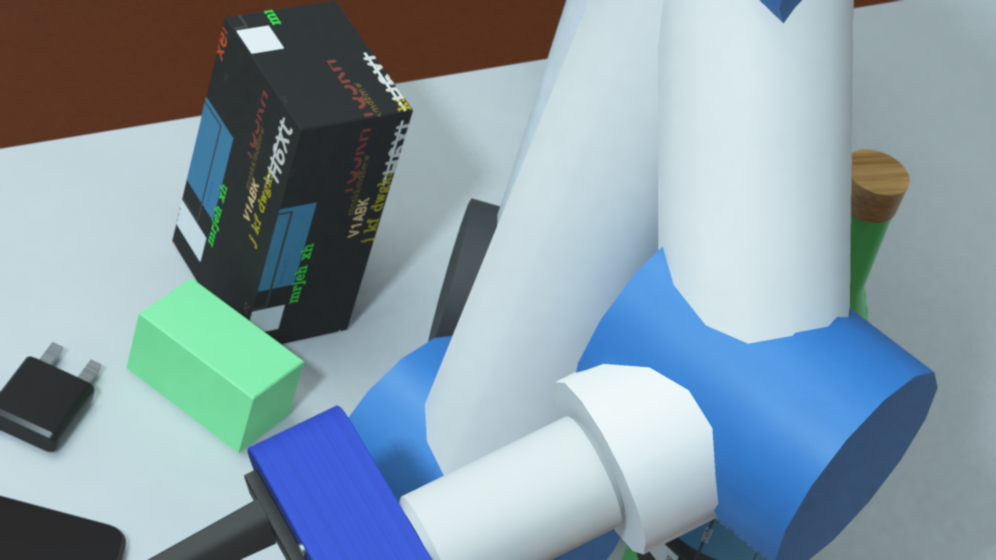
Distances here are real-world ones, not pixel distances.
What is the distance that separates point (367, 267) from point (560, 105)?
45.9 cm

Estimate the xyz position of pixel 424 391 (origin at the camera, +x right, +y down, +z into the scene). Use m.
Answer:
(-0.032, 0.049, 1.293)

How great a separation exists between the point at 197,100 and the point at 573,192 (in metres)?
1.650

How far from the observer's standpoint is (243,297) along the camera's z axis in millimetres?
1530

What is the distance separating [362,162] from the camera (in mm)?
1482

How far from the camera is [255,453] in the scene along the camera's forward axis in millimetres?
1151

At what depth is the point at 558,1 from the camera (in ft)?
9.993

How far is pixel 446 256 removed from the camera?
5.383 ft

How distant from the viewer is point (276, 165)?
57.83 inches

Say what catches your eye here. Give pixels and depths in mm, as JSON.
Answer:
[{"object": "box", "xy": [290, 169], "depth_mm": 1457}]

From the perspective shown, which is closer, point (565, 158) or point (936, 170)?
point (565, 158)

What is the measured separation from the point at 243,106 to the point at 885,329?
0.423 meters

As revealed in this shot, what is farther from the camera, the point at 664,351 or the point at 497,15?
the point at 497,15

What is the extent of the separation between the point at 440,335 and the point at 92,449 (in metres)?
0.190

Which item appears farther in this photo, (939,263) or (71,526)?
(939,263)

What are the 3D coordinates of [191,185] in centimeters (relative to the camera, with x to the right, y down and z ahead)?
(-16.3, -5.0, 155.9)

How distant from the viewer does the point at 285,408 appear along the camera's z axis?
4.961 feet

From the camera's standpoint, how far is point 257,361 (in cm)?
148.5
